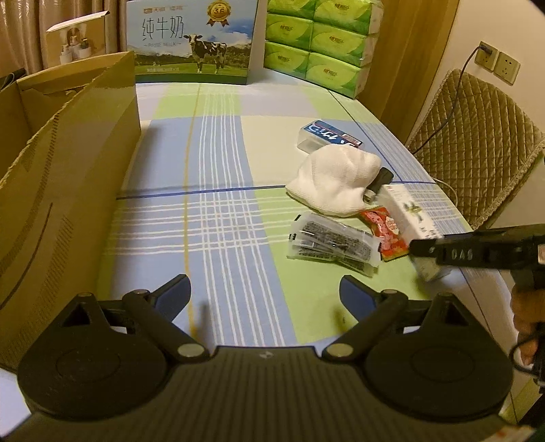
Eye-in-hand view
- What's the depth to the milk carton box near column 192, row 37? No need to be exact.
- Approximately 0.40 m.
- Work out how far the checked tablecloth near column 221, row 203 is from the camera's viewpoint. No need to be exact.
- Roughly 0.26 m.
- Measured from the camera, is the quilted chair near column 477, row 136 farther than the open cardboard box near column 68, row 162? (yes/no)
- Yes.
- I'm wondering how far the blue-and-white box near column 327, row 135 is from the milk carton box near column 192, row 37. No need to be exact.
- roughly 0.35 m
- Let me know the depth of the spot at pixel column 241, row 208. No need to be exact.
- 0.26 m, roughly.
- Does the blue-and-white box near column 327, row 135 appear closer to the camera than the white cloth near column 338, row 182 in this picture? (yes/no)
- No.
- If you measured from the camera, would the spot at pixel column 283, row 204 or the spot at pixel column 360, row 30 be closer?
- Going with the spot at pixel column 283, row 204.
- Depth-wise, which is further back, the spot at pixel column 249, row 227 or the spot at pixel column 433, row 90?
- The spot at pixel column 433, row 90 is farther.
